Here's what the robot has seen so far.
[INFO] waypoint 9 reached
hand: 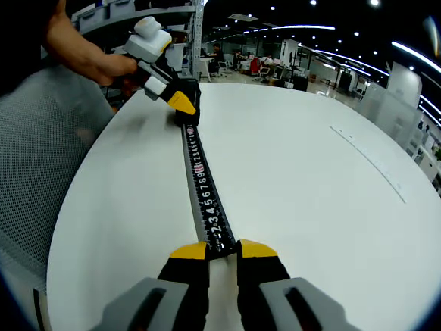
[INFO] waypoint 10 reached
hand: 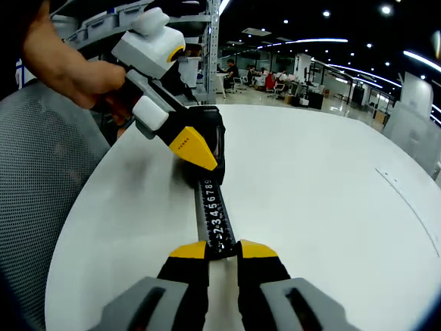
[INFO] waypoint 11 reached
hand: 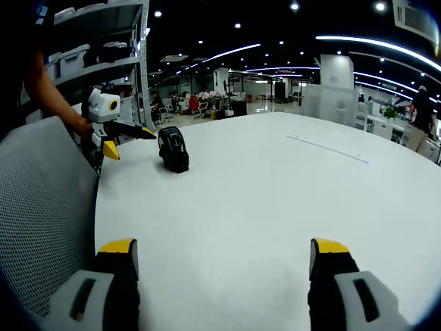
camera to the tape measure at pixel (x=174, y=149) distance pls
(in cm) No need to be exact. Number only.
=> 32
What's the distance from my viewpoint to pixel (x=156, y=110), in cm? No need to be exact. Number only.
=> 459
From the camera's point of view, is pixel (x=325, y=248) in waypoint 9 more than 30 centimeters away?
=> no
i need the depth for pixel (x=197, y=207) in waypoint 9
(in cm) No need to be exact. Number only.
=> 15
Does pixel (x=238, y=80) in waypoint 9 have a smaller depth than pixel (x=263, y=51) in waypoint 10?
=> yes
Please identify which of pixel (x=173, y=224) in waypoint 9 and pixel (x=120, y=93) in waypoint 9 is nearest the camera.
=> pixel (x=173, y=224) in waypoint 9
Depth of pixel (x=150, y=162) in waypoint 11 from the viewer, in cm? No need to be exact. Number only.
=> 39
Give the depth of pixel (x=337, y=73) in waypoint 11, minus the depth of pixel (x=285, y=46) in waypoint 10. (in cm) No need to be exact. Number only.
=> -106
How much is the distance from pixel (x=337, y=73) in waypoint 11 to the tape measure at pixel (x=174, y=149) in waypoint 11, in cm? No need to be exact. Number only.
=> 580
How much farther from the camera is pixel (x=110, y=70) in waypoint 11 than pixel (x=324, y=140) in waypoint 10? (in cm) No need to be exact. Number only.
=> 46
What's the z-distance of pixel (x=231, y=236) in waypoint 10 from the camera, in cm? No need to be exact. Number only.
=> 12
